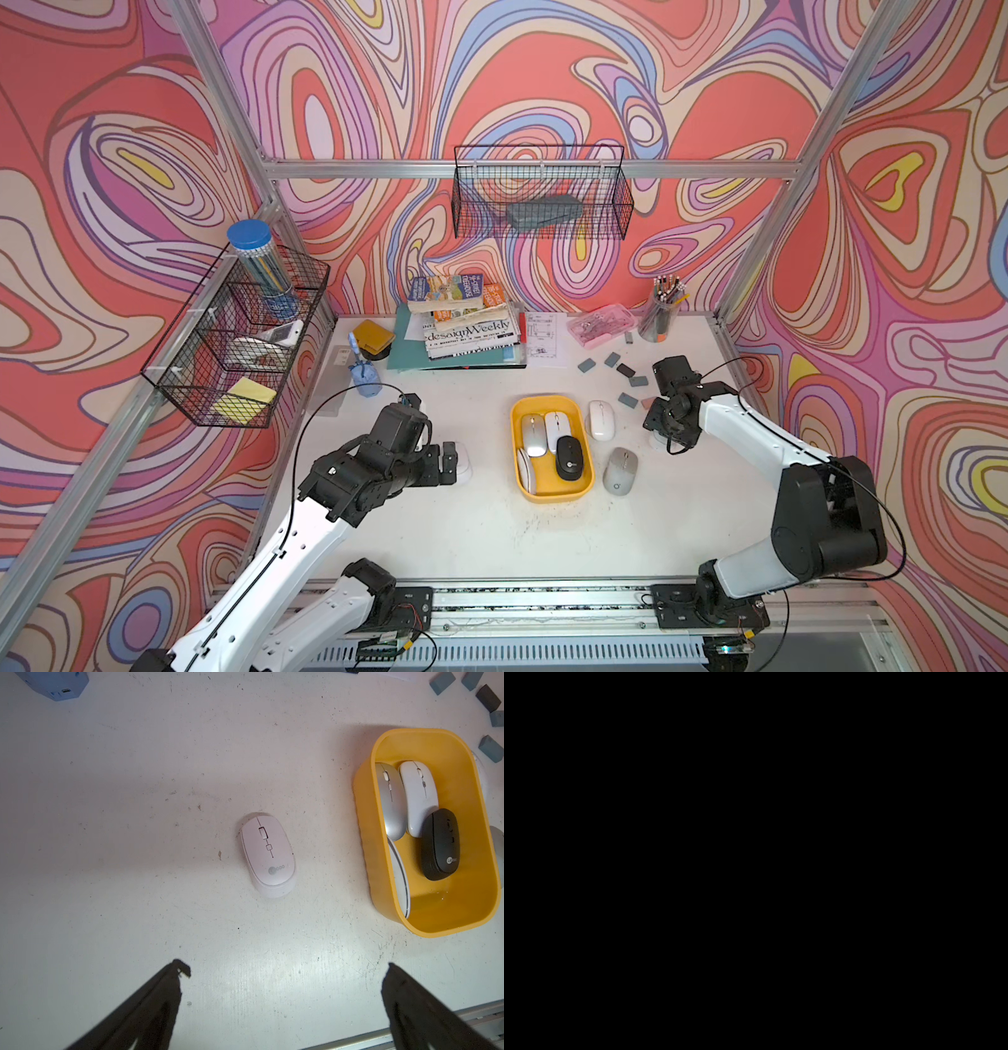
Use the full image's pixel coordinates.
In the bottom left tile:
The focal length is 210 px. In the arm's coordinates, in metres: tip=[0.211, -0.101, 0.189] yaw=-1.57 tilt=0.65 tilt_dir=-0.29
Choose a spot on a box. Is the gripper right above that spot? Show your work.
Box: pixel (436, 930)
Going straight down, the gripper lands at: (250, 922)
Gap right in the picture ≈ 0.217 m
Gap up in the picture ≈ -0.008 m
Picture right, in the arm's axes = (cos(yaw), sin(yaw)) = (cos(-1.57), sin(-1.57)) = (0.001, -1.000)
Picture up, in the arm's axes = (-sin(yaw), cos(yaw)) = (1.000, 0.001)
Move = gap right × picture right + gap up × picture up = 0.217 × (0.001, -1.000) + (-0.008) × (1.000, 0.001) = (-0.008, -0.217) m
New position = tip + move = (0.211, -0.101) + (-0.008, -0.217) = (0.203, -0.318) m
Distance to move = √((-0.008)² + (-0.217)²) = 0.217 m
Lined up (within 0.02 m)? 0.217 ≥ 0.02, so no
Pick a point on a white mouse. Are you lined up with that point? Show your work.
White mouse: pixel (268, 855)
Going straight down, the gripper lands at: (250, 922)
Gap right in the picture ≈ 0.017 m
Gap up in the picture ≈ 0.077 m
Picture right, in the arm's axes = (cos(yaw), sin(yaw)) = (cos(-1.57), sin(-1.57)) = (0.001, -1.000)
Picture up, in the arm's axes = (-sin(yaw), cos(yaw)) = (1.000, 0.001)
Move = gap right × picture right + gap up × picture up = 0.017 × (0.001, -1.000) + 0.077 × (1.000, 0.001) = (0.077, -0.017) m
New position = tip + move = (0.211, -0.101) + (0.077, -0.017) = (0.288, -0.118) m
Distance to move = √(0.077² + (-0.017)²) = 0.079 m
Lined up (within 0.02 m)? 0.079 ≥ 0.02, so no
